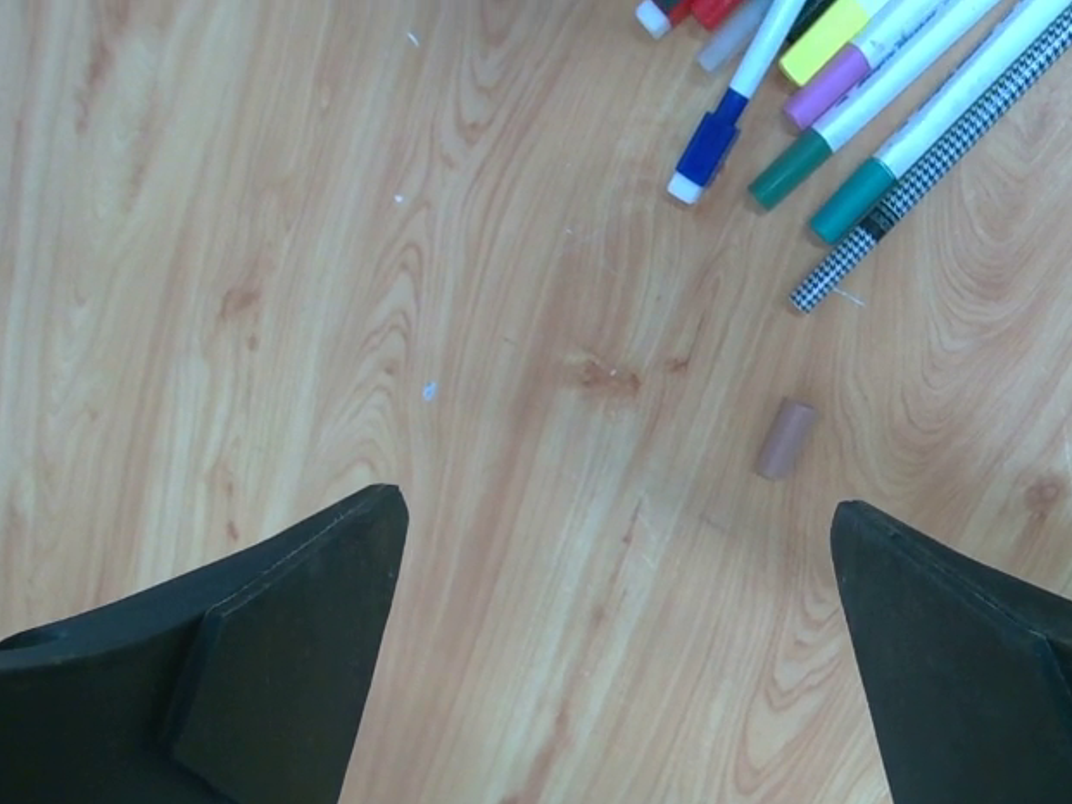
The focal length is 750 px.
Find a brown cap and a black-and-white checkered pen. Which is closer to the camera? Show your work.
Brown cap: at (794, 420), depth ≈ 27.7 cm
Black-and-white checkered pen: at (931, 168), depth ≈ 25.2 cm
Depths: 25.2 < 27.7
Answer: black-and-white checkered pen
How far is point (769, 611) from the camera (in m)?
0.30
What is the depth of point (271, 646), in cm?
9.5
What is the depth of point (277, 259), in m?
0.34
